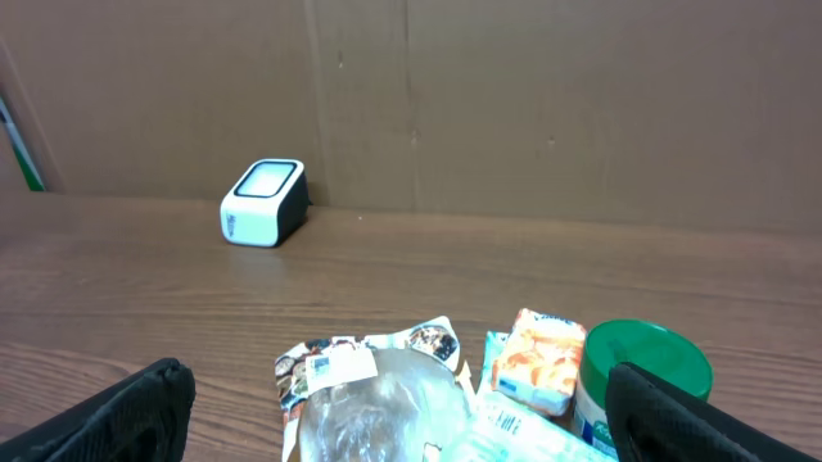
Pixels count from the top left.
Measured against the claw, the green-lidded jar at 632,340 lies right.
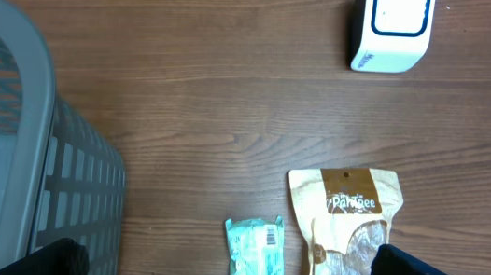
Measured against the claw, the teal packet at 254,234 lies right.
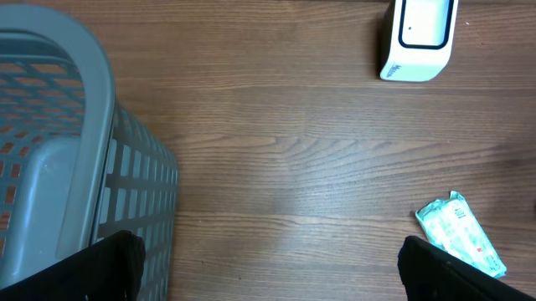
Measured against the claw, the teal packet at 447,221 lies right.
